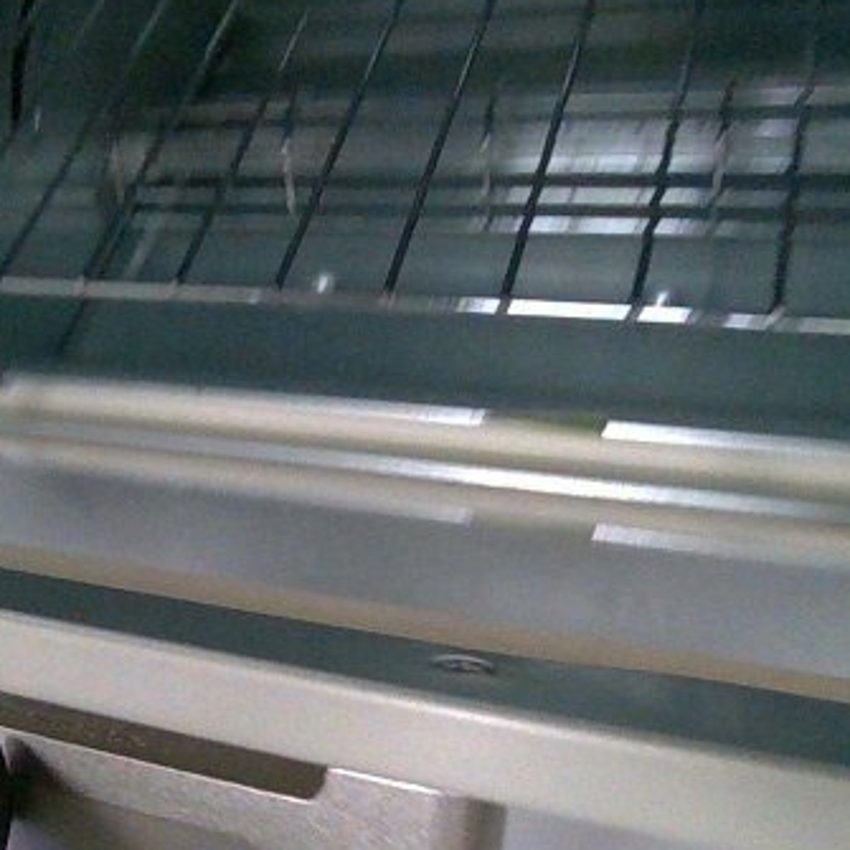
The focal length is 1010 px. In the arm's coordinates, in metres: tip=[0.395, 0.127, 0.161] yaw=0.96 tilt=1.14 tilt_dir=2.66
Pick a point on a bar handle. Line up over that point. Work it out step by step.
Bar handle: at (102, 815)
Spot straight below the gripper: (407, 776)
Offset right in the image ≈ -0.028 m
Offset up in the image ≈ -0.005 m
Image right, in the arm's axes = (cos(yaw), sin(yaw)) = (cos(0.96), sin(0.96)) = (0.574, 0.819)
Image up, in the arm's axes = (-sin(yaw), cos(yaw)) = (-0.819, 0.574)
Move = offset right · image right + offset up · image up = -0.028 · (0.574, 0.819) + (-0.005) · (-0.819, 0.574) = (-0.012, -0.026) m
Target = tip + move = (0.395, 0.127) + (-0.012, -0.026) = (0.383, 0.101) m
Length of the move = √((-0.012)² + (-0.026)²) = 0.029 m
Lined up to begin with (within 0.02 m)? 0.029 ≥ 0.02, so no
